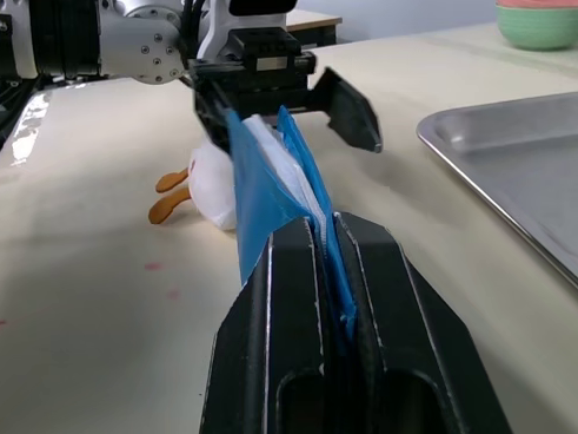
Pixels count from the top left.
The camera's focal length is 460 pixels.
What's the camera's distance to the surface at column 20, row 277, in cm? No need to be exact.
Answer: 25
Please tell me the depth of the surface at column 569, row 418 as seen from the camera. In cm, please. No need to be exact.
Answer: 15
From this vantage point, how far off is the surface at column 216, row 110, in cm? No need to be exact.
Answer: 26
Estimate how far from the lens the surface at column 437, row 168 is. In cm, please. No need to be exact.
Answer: 32
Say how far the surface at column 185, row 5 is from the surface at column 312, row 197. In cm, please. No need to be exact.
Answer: 25
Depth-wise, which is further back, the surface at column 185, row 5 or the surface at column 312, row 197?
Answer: surface at column 185, row 5
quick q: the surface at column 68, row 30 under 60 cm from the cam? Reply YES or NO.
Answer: YES
